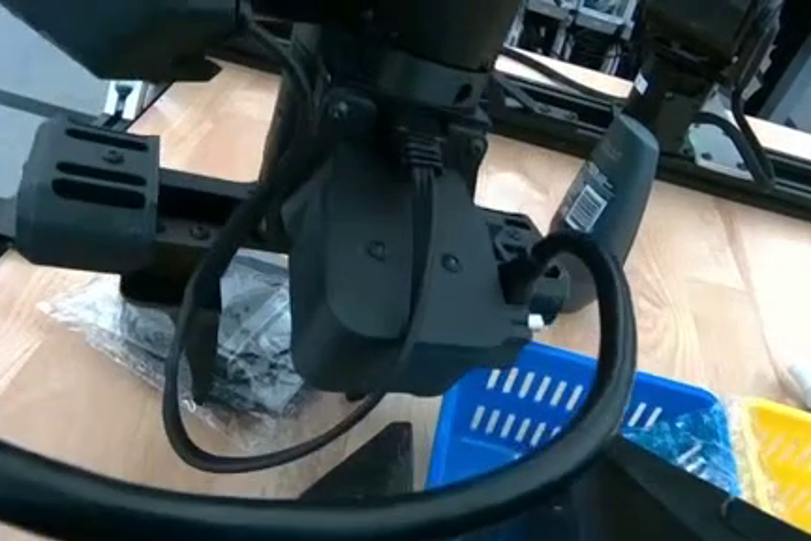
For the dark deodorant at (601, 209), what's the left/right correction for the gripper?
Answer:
Right by 7.3 centimetres.
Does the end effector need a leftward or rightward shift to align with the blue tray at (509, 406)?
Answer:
Right.
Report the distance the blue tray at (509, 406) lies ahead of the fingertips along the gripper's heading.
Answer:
14.1 centimetres.
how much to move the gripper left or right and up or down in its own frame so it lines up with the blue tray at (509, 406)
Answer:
Right by 2.3 centimetres, down by 6.4 centimetres.
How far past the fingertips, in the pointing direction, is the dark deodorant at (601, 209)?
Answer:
20.6 centimetres.
